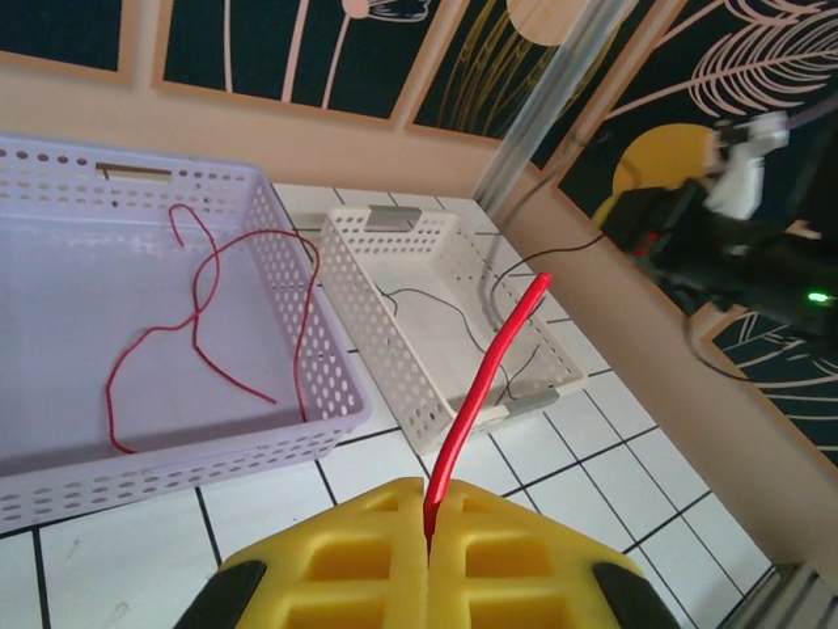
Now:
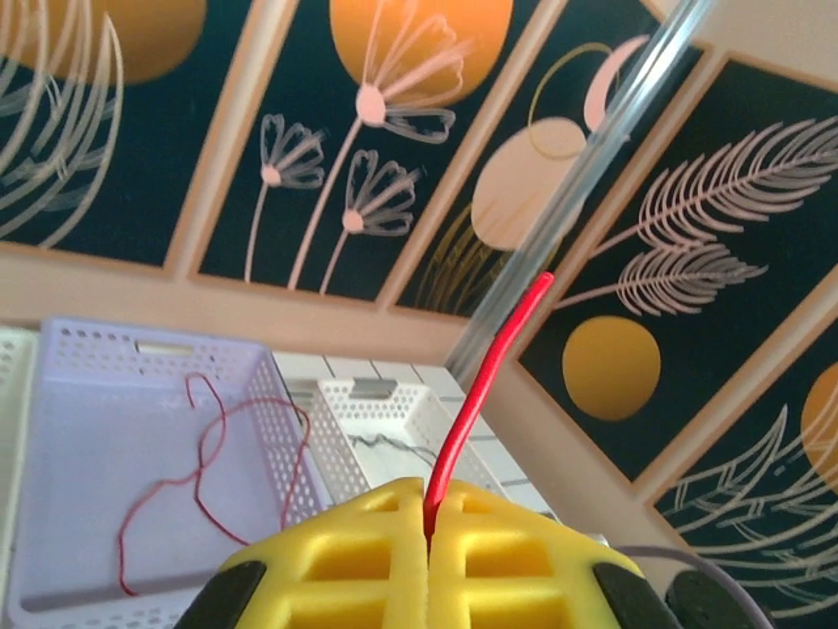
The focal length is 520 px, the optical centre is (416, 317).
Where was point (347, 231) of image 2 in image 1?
[349, 17]
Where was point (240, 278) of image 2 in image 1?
[220, 87]
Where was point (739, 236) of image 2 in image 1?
out of view
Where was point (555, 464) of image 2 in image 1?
[599, 301]
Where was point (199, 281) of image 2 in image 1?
[167, 89]
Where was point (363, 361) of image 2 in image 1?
[378, 192]
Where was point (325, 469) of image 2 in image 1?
[342, 309]
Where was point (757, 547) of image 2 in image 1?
[833, 380]
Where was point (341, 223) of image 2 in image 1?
[340, 6]
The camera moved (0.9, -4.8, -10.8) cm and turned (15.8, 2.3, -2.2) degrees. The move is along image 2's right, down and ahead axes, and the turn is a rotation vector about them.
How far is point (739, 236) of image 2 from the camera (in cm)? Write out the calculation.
Match in image 1: out of view, so can't triangulate
Depth ~ 75.2 cm
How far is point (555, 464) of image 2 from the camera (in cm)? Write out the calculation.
Match in image 1: (599, 301)
Lens distortion: small
With the camera's turn undone = (599, 301) rotated by (-15.8, -2.3, 2.2) degrees = (579, 453)
Disparity in x = 579 - 555 = 24 px
Pixels from centre = 579 - 416 = 163 px
Depth = (focal length * move right - pixels from centre * move ahead) / disparity = (520 * 0.9 - 163 * (-10.8)) / 24 = (468 - (-1760.4)) / 24 = 2228.4 / 24 = 92.9 cm
